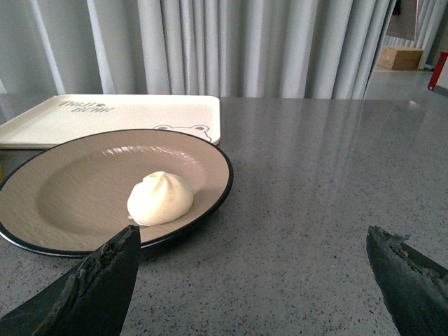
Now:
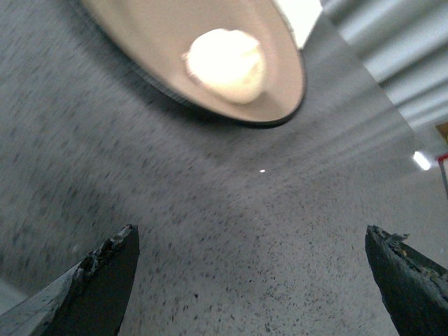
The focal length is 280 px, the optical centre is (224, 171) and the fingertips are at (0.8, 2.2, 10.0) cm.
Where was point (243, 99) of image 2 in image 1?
[184, 208]
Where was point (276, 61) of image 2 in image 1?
[197, 164]
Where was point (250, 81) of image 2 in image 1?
[174, 196]
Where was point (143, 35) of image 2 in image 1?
[96, 230]
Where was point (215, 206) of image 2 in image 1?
[228, 296]
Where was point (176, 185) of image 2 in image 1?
[186, 307]
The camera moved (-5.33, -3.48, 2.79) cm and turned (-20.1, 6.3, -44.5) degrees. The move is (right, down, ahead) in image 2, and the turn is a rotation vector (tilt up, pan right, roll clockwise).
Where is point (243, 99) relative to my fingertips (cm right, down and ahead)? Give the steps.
Same point in image 1: (184, 208)
Lens distortion: small
With the camera's turn undone = (184, 208) rotated by (20.1, -6.3, 44.5) degrees = (175, 64)
Disparity in x = 175 - 243 = -68 px
Pixels from centre = 175 - 224 = -49 px
Depth = (focal length * move right - pixels from centre * move ahead) / disparity = (280 * (-5.33) - (-49) * 2.79) / (-68) = (-1492.4 - (-136.71)) / (-68) = -1355.69 / (-68) = 19.9 cm
Right of the camera = (x - centre x) * depth / focal length = (243 - 224) * 19.9 / 280 = 1.4 cm
Down from the camera = (y - centre y) * depth / focal length = (99 - 171) * 19.9 / 280 = -5.1 cm
From the fingertips = (right, down, depth) - fingertips = (1.4, -5.1, 19.9) - (0.8, 2.2, 10.0) = (0.6, -7.3, 9.9) cm
Between the fingers? no
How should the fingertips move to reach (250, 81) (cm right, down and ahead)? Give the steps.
Same point in image 1: (174, 196)
Lens distortion: small
With the camera's turn undone = (174, 196) rotated by (20.1, -6.3, 44.5) degrees = (176, 46)
Disparity in x = 176 - 250 = -74 px
Pixels from centre = 176 - 224 = -48 px
Depth = (focal length * move right - pixels from centre * move ahead) / disparity = (280 * (-5.33) - (-48) * 2.79) / (-74) = (-1492.4 - (-133.92)) / (-74) = -1358.48 / (-74) = 18.4 cm
Right of the camera = (x - centre x) * depth / focal length = (250 - 224) * 18.4 / 280 = 1.7 cm
Down from the camera = (y - centre y) * depth / focal length = (81 - 171) * 18.4 / 280 = -5.9 cm
From the fingertips = (right, down, depth) - fingertips = (1.7, -5.9, 18.4) - (0.8, 2.2, 10.0) = (0.9, -8.1, 8.4) cm
Between the fingers? no
